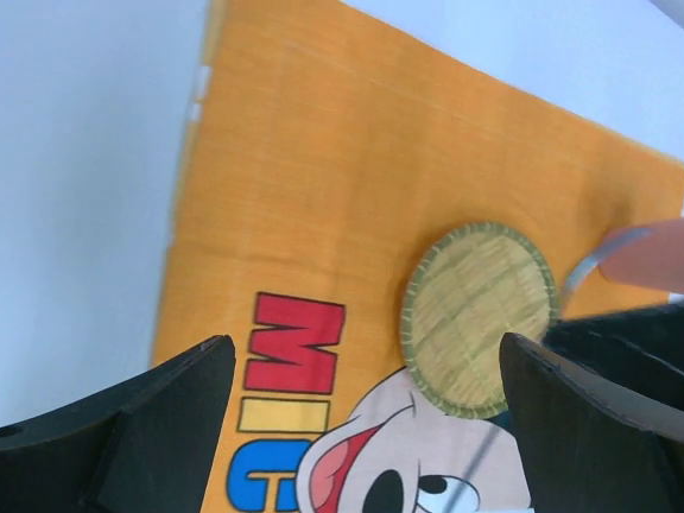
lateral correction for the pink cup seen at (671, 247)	Right 0.288 m
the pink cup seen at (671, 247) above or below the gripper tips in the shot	Above
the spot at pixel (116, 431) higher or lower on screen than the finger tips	Lower
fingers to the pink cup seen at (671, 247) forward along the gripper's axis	0.228 m
